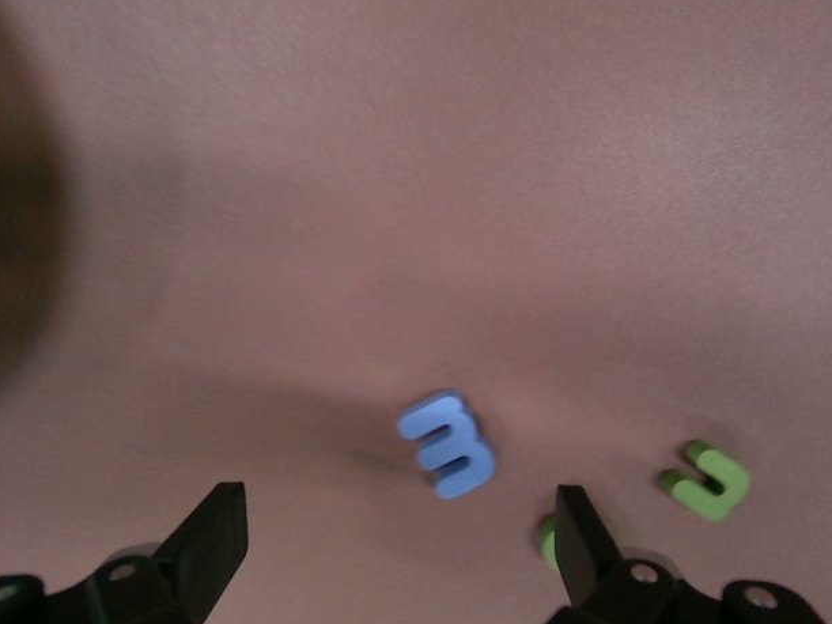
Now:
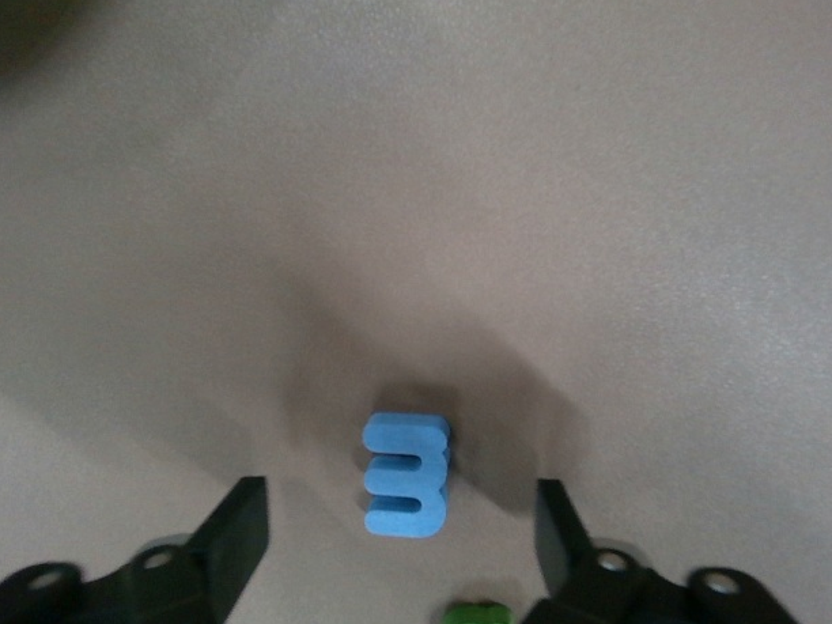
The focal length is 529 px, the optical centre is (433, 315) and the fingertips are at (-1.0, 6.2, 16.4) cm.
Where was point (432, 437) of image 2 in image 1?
[449, 405]
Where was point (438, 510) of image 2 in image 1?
[485, 455]
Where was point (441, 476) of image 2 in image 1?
[472, 429]
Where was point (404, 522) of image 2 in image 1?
[465, 478]
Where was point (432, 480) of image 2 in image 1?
[468, 436]
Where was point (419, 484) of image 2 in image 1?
[460, 444]
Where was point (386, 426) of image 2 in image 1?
[414, 414]
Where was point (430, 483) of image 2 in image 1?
[467, 439]
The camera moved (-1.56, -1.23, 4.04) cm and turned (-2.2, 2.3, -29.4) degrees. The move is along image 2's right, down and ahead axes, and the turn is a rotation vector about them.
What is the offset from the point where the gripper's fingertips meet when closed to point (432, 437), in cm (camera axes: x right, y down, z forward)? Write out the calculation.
Match in image 1: (449, 405)
Lens distortion: small
Without the rotation = (449, 405) rotated by (2.2, -2.3, 29.4) degrees = (388, 376)
Parallax in y = 376 - 437 = -61 px
Pixels from centre = 376 - 315 = 61 px
Depth = (focal length * move down - pixels from centre * move ahead) / parallax = (529 * (-1.23) - 61 * 4.04) / (-61) = (-650.67 - 246.44) / (-61) = -897.11 / (-61) = 14.7 cm
Right of the camera = (x - centre x) * depth / focal length = (432 - 433) * 14.7 / 529 = 0.0 cm
Down from the camera = (y - centre y) * depth / focal length = (437 - 315) * 14.7 / 529 = 3.4 cm
Offset = (right, down, depth) - fingertips = (0.0, 3.4, 14.7) - (-1.0, 6.2, 16.4) = (1.0, -2.8, -1.7) cm
Between the fingers? no
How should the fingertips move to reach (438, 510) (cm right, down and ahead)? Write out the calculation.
Match in image 1: (485, 455)
Lens distortion: small
Without the rotation = (485, 455) rotated by (2.2, -2.3, 29.4) degrees = (395, 436)
Parallax in y = 436 - 510 = -74 px
Pixels from centre = 436 - 315 = 121 px
Depth = (focal length * move down - pixels from centre * move ahead) / parallax = (529 * (-1.23) - 121 * 4.04) / (-74) = (-650.67 - 488.84) / (-74) = -1139.51 / (-74) = 15.4 cm
Right of the camera = (x - centre x) * depth / focal length = (438 - 433) * 15.4 / 529 = 0.1 cm
Down from the camera = (y - centre y) * depth / focal length = (510 - 315) * 15.4 / 529 = 5.7 cm
Offset = (right, down, depth) - fingertips = (0.1, 5.7, 15.4) - (-1.0, 6.2, 16.4) = (1.1, -0.5, -1.0) cm
Between the fingers? yes
